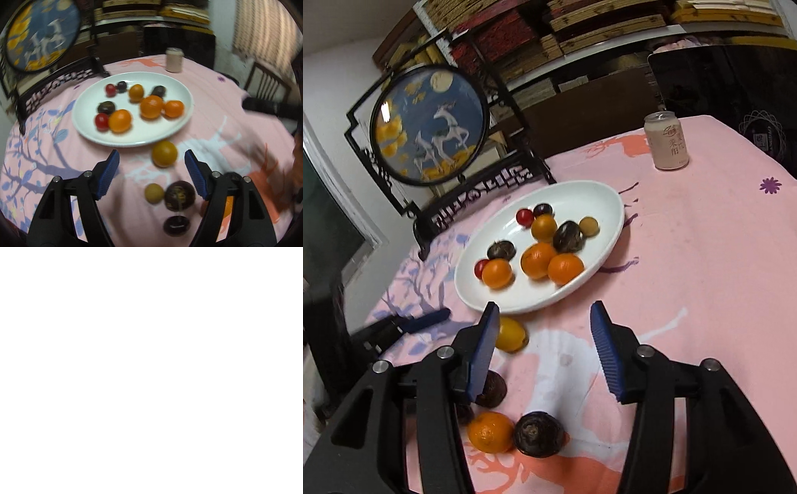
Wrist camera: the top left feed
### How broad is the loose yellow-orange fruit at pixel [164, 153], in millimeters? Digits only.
36

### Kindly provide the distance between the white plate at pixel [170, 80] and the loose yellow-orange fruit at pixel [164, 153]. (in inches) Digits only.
8.3

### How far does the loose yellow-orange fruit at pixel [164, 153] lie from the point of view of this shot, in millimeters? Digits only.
146

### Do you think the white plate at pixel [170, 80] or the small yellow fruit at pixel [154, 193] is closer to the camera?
small yellow fruit

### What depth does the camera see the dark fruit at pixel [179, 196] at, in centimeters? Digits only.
11.2

